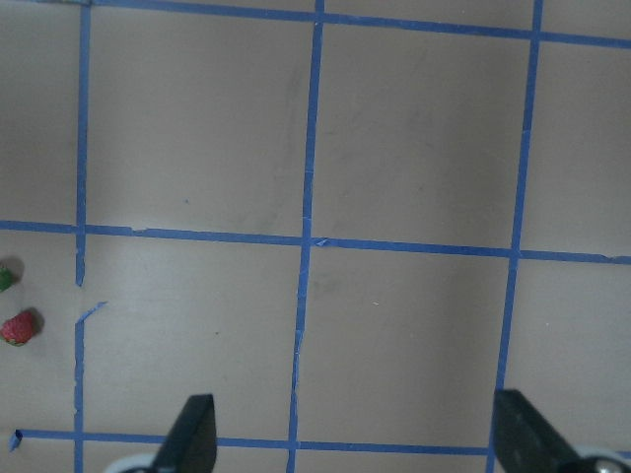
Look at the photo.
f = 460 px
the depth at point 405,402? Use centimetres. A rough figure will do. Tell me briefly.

The depth is 53 cm.

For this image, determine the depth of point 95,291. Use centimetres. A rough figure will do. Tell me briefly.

The camera is 50 cm from point 95,291.

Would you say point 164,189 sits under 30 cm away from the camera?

no

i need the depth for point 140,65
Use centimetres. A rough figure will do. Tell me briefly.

48 cm from the camera.

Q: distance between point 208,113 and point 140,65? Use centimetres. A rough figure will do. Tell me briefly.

It's about 9 cm.

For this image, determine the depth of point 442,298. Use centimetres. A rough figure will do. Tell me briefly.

Its depth is about 52 cm.

